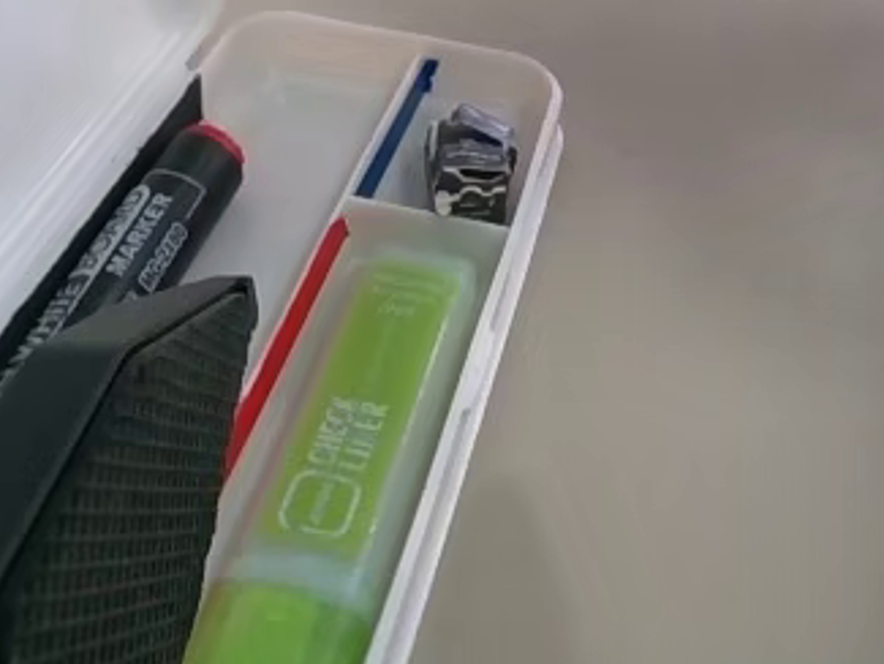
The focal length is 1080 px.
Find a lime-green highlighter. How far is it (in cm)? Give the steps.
Location: (289, 616)
Edge pixels: (250, 532), (389, 580)
Span in the image = sqrt((389 - 250)**2 + (580 - 532)**2) = 147 px
True span ~ 2.3 cm
Distance from the camera = focal length * true span / span in the image = 1080 * 2.3 / 147 = 16.9 cm
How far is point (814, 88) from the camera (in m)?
0.282
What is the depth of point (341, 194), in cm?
23.8
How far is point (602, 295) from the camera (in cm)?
22.7
